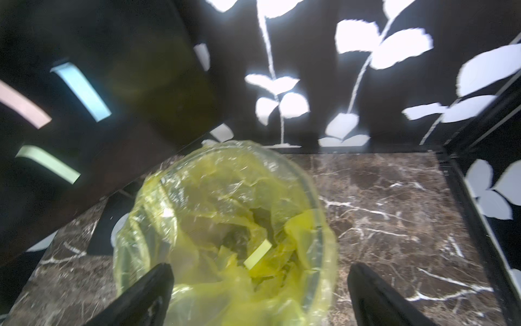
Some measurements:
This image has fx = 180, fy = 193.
What's the forward offset of the yellow-green paper strip at column 257, row 253 from the fingertips along the tool axis, in cm? Tell me briefly.
21.3 cm ahead.
How far do I shift left or right to line up with the yellow-green paper strip at column 257, row 253, in cm? Tell me briefly.
Maybe 0.3 cm left.
